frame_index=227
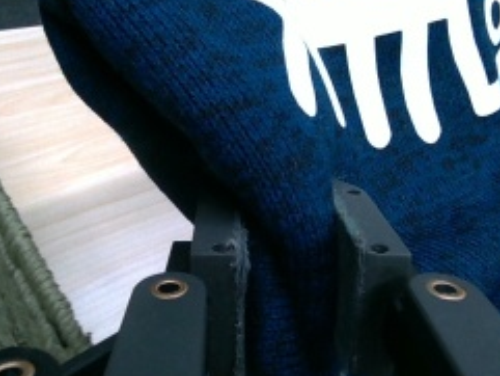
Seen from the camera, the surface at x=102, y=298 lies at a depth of 28.7 cm.
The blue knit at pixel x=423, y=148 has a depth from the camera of 12.8 cm.
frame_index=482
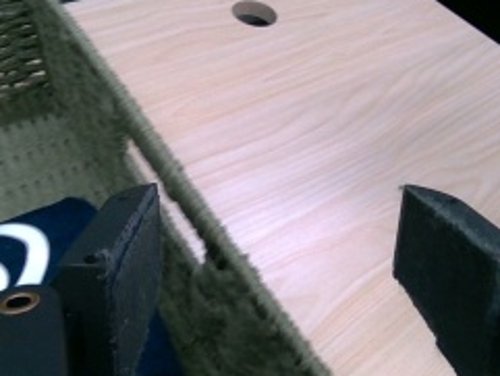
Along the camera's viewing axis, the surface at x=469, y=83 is 48.1 cm out.
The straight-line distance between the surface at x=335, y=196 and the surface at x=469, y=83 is 24.2 cm.
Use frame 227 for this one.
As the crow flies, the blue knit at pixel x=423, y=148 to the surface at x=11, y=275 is 19.0 cm.
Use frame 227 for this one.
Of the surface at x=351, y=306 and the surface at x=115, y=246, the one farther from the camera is the surface at x=115, y=246.
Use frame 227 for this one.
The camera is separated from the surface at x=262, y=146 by 8.2 cm.
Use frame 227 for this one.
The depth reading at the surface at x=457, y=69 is 14.4 cm.
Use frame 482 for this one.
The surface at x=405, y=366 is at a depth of 27.9 cm.
